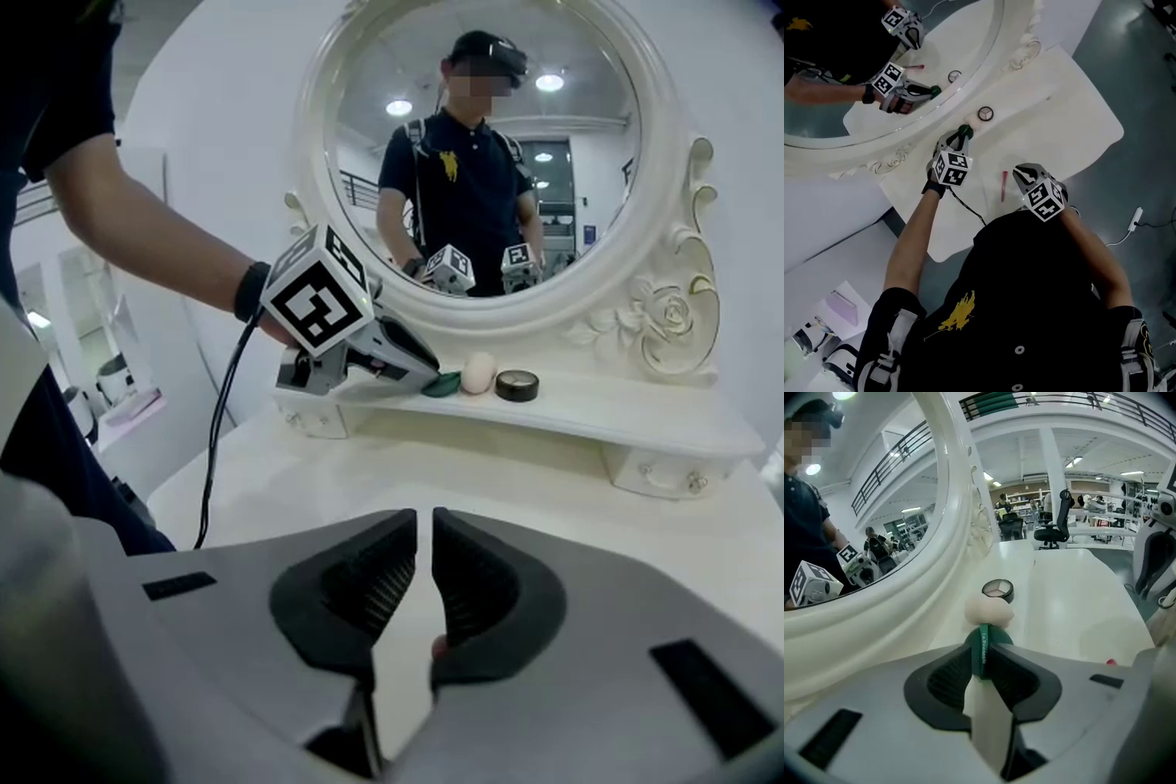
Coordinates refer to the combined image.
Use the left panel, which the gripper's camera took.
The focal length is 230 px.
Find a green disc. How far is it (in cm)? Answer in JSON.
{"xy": [446, 385], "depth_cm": 27.4}
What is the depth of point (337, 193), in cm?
29.7
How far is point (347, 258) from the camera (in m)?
0.17
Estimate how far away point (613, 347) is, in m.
0.25
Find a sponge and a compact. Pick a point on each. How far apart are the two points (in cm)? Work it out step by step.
Sponge: at (480, 372), depth ≈ 25.7 cm
Compact: at (515, 388), depth ≈ 24.0 cm
Difference in the image plane ≈ 3.9 cm
Depth difference = 25.7 - 24.0 = 1.7 cm
Distance = √(difference in the image plane² + depth difference²) = √(3.9² + 1.7²) = 4.3 cm
